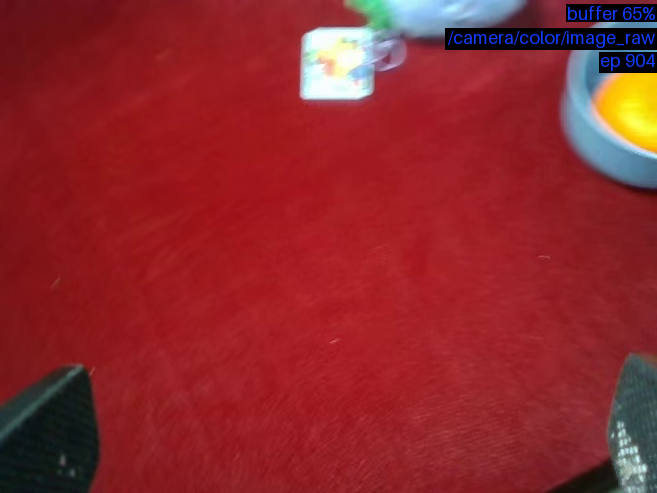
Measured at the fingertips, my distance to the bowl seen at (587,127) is 349 mm.
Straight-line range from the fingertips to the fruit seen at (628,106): 349 mm.
